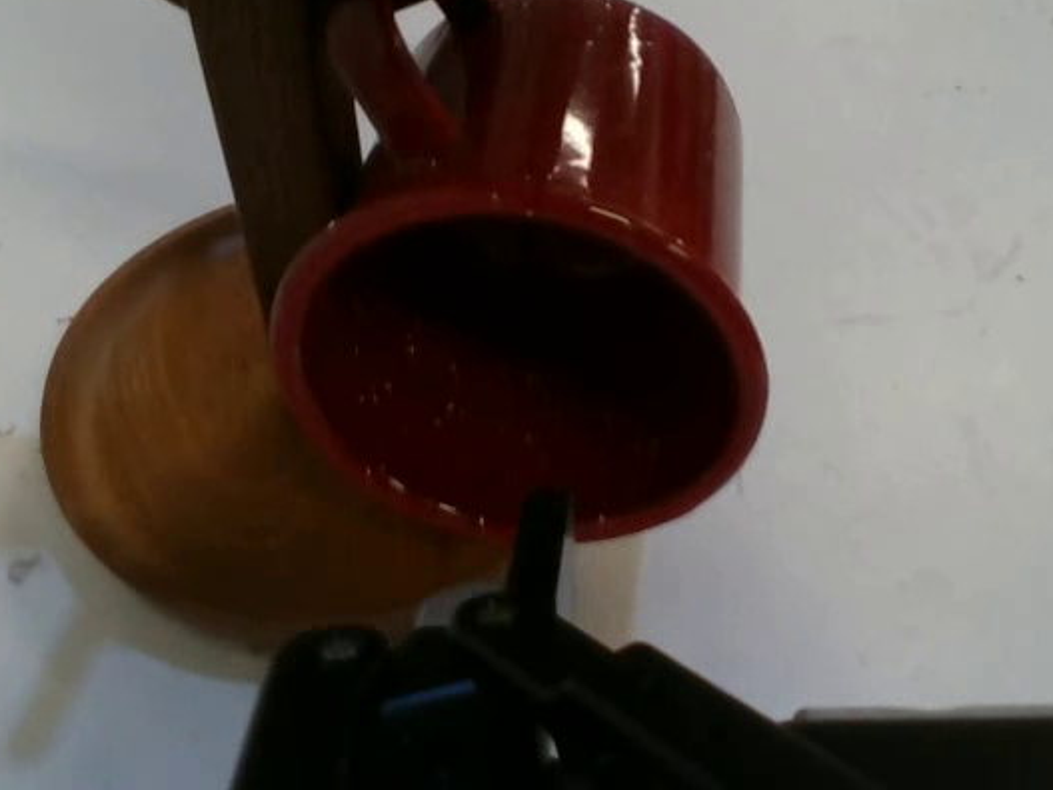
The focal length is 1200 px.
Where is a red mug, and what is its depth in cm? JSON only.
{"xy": [520, 321], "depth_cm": 31.1}
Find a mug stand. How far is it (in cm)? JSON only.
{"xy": [190, 485], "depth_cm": 30.5}
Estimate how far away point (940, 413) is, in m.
0.352
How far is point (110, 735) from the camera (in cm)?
27.7
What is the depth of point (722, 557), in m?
0.316
